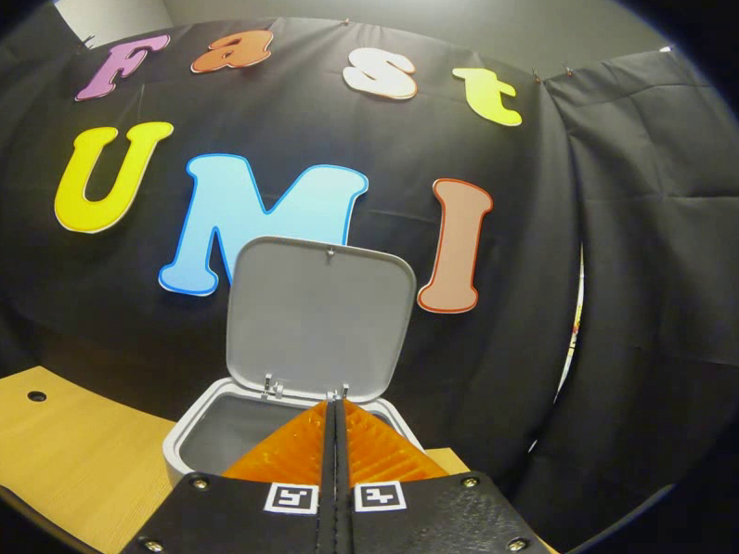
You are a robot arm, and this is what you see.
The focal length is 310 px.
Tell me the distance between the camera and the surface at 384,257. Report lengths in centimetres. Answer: 31.4cm
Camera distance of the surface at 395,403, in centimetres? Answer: 57.8cm
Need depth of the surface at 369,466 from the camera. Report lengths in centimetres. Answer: 8.5cm
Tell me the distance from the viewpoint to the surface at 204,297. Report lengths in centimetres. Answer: 47.3cm
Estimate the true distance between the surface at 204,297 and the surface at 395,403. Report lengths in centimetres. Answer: 45.8cm
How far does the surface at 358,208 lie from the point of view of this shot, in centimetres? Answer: 53.7cm
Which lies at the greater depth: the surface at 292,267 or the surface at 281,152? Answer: the surface at 281,152
